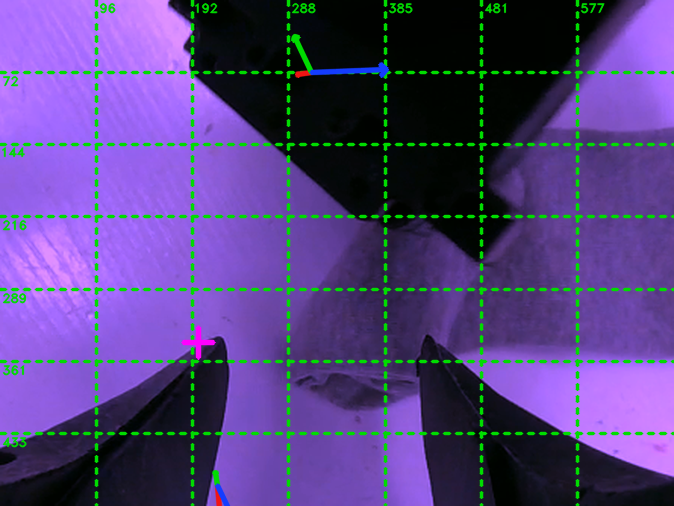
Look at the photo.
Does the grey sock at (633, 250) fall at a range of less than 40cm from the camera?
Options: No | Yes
Yes

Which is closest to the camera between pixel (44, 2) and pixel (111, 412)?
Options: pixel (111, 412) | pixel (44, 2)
pixel (111, 412)

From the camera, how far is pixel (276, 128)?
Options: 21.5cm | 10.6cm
10.6cm

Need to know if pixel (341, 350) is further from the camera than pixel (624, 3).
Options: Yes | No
Yes

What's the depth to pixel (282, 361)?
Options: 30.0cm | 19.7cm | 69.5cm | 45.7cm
19.7cm

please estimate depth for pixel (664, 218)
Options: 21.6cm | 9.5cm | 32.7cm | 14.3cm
21.6cm

